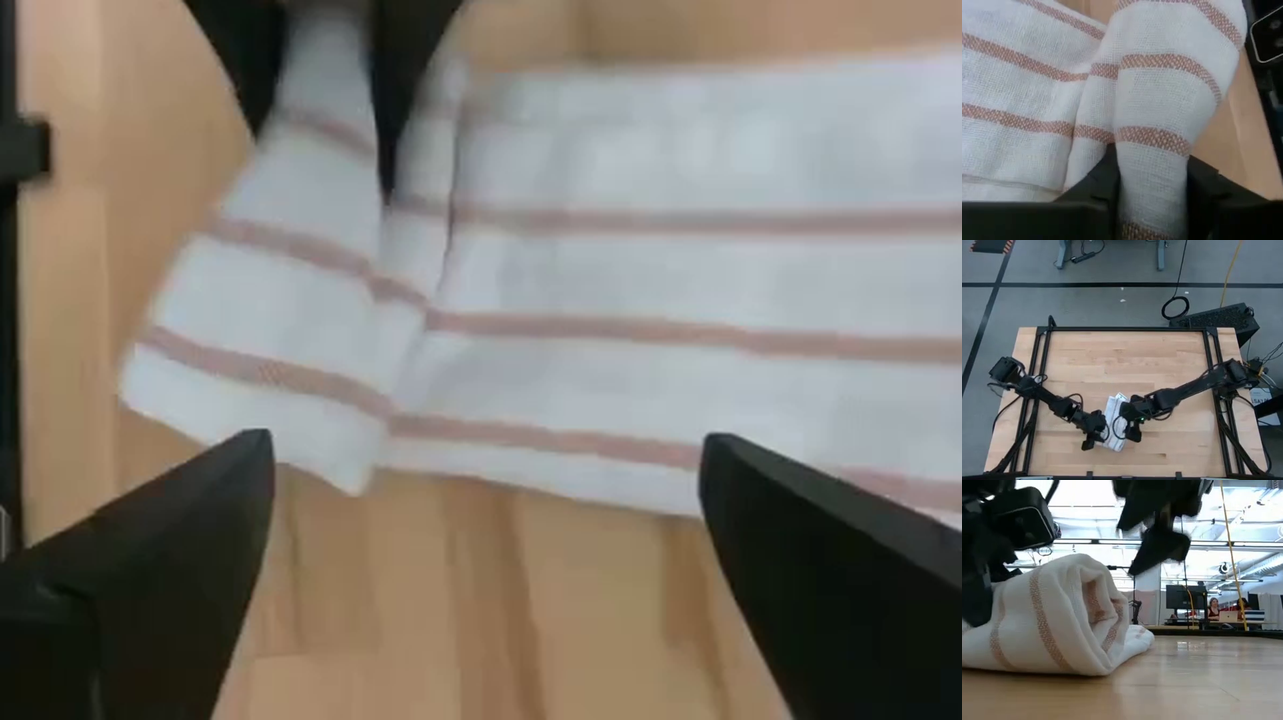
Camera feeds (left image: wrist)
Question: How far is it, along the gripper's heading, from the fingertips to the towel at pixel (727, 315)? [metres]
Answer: 0.078

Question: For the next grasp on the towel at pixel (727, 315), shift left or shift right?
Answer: right

